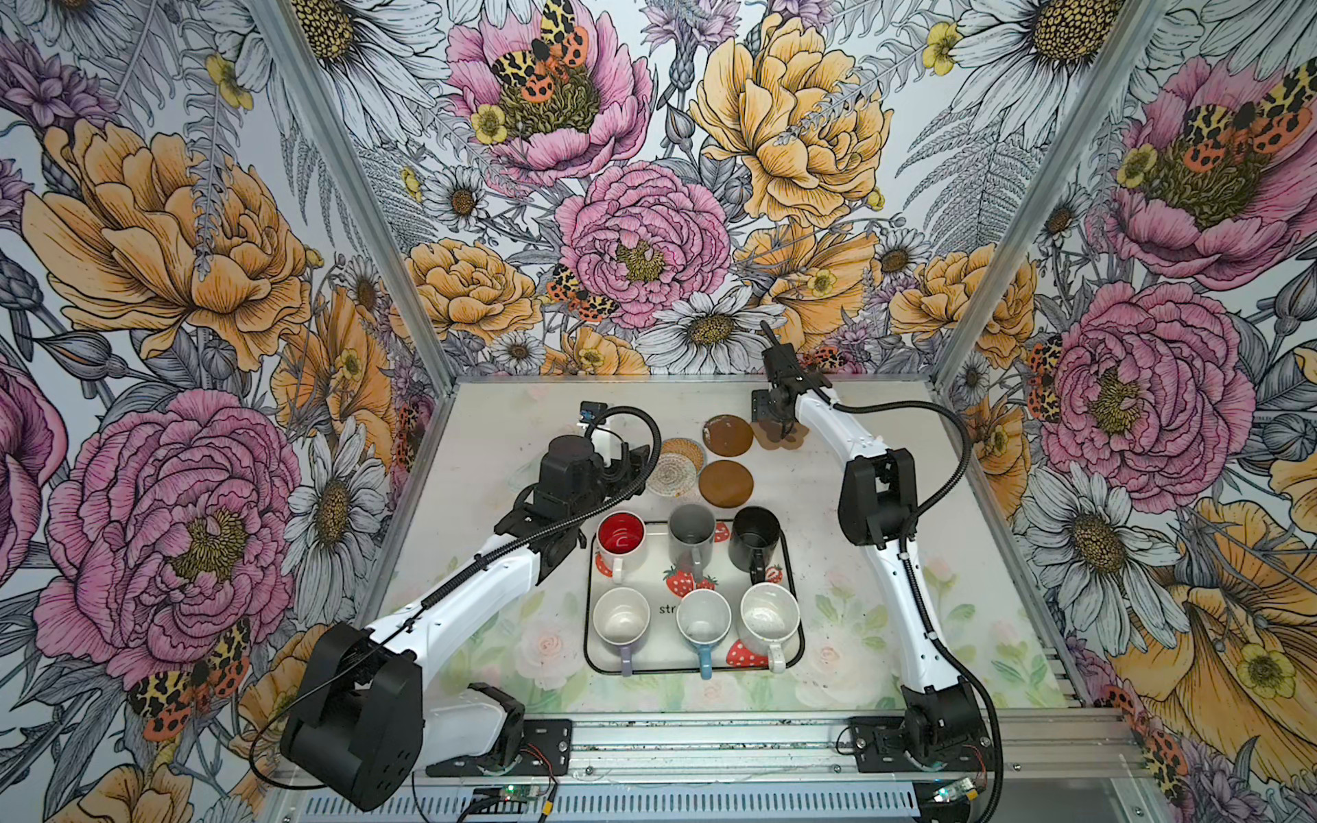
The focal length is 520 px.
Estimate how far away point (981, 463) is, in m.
1.15
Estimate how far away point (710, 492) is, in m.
1.04
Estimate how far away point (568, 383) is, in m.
1.26
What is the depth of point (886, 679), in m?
0.82
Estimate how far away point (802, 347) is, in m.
1.23
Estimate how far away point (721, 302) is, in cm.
112.7
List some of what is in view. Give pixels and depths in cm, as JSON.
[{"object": "grey mug", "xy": [691, 535], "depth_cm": 93.6}, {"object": "white mug purple handle", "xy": [621, 616], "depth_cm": 86.6}, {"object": "red interior mug", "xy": [620, 533], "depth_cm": 94.9}, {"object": "black mug", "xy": [754, 535], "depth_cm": 94.8}, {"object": "white mug blue handle", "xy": [702, 618], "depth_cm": 86.2}]
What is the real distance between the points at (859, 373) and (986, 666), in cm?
69.8
